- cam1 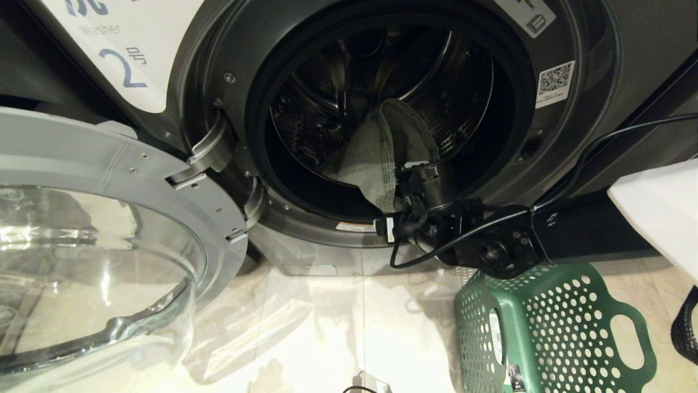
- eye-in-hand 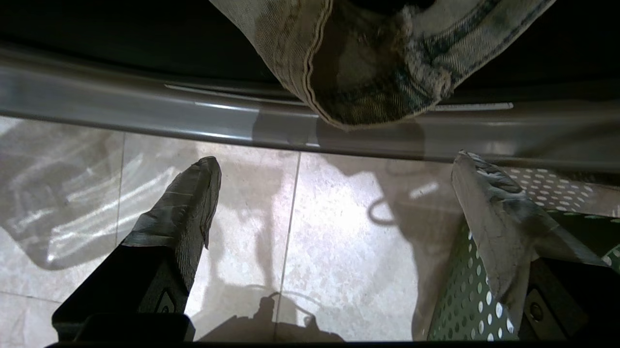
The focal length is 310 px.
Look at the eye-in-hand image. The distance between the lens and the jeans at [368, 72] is 0.152 m.
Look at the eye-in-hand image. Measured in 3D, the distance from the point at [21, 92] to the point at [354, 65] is 0.228 m.
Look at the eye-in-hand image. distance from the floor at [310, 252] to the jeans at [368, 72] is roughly 0.466 m
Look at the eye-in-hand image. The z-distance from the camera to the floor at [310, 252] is 0.576 m.
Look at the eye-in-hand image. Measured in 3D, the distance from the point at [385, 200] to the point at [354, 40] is 0.436 m.
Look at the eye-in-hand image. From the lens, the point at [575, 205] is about 0.528 m away.
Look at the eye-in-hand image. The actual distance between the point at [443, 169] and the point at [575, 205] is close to 0.226 m.
